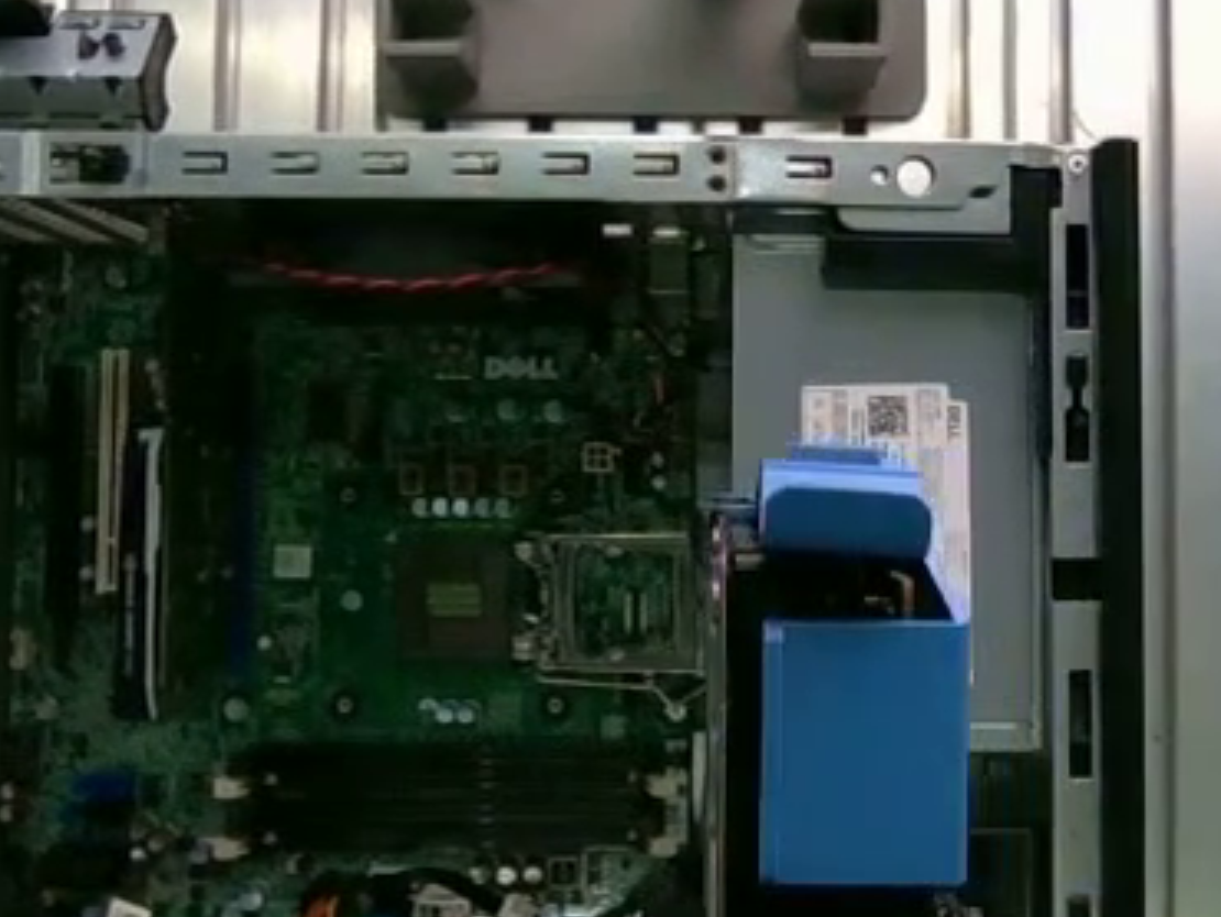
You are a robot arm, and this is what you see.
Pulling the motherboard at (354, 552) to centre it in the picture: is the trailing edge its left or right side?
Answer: left
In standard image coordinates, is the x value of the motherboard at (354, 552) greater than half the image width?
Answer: no
